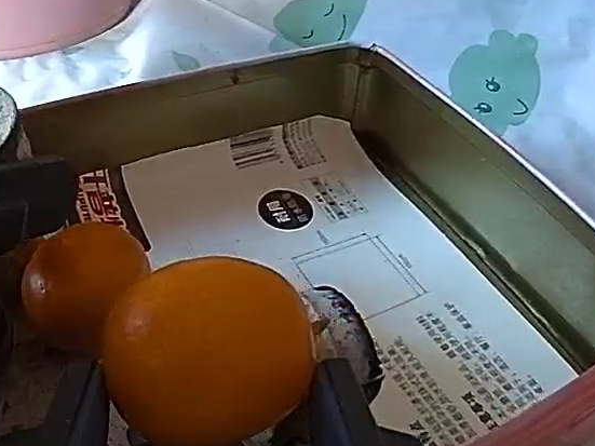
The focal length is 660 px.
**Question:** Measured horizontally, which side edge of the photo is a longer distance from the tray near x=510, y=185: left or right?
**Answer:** left

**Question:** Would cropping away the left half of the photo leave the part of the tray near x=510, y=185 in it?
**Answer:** yes

